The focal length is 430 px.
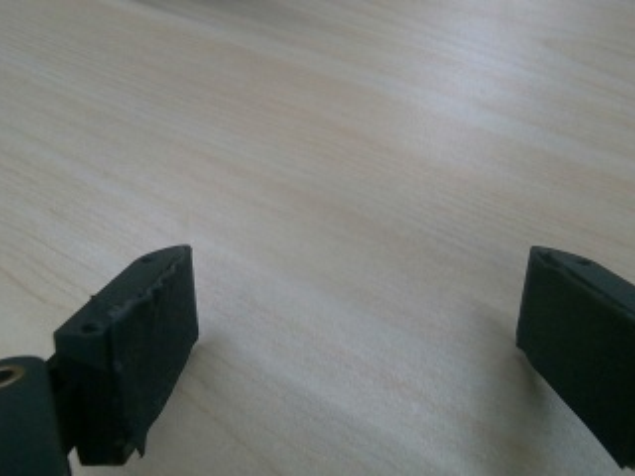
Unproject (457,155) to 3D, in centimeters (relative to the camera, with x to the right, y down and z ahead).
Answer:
(4.6, -2.7, 14.2)

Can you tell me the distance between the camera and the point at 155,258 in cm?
8.2

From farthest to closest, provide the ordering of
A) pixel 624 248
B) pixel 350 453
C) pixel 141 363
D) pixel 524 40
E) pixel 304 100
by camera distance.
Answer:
pixel 524 40
pixel 304 100
pixel 624 248
pixel 350 453
pixel 141 363

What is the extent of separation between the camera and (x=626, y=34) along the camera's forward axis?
17.9 cm

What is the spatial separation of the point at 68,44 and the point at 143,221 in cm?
10.2

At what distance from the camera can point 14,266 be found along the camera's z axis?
0.12 m

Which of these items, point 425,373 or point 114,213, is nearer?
point 425,373

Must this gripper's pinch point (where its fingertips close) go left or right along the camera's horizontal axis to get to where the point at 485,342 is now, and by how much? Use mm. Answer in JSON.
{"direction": "right", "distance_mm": 33}

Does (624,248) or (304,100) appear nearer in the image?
(624,248)

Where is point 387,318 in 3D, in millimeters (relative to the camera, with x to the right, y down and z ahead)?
(18, 21, 111)

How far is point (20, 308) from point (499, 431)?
0.12 metres

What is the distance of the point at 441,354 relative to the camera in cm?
10.6

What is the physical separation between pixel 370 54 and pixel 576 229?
0.10 meters

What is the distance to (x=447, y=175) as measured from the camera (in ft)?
0.45

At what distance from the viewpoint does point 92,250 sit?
121mm

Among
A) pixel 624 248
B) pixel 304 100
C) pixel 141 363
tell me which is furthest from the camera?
pixel 304 100

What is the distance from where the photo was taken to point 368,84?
0.528 feet

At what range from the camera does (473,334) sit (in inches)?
4.27

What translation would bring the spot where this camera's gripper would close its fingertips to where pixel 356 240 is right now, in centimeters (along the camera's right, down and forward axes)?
(0.2, -0.6, 1.1)

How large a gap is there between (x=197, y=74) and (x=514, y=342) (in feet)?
0.47

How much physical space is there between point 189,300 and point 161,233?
0.05 m

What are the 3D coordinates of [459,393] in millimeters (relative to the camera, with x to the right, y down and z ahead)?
(33, 36, 101)

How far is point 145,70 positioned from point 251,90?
4.3 centimetres

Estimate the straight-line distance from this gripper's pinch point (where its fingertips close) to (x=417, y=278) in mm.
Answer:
20

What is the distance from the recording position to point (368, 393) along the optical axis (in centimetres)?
10.1

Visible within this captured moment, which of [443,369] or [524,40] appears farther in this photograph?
[524,40]

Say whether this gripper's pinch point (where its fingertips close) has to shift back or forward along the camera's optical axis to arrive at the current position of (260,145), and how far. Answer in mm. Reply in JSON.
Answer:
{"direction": "forward", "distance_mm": 31}
